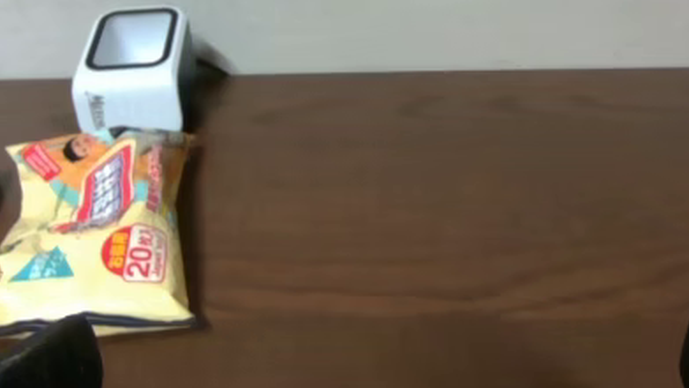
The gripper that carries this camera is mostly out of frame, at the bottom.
[request] hmm, the snack bag @ (83,260)... left of my hand or right?
[reply] left
[request] If we only count the gripper's forward direction, how far is the snack bag @ (83,260) from the fingertips (m)? Leave out the unit.
[reply] 0.177
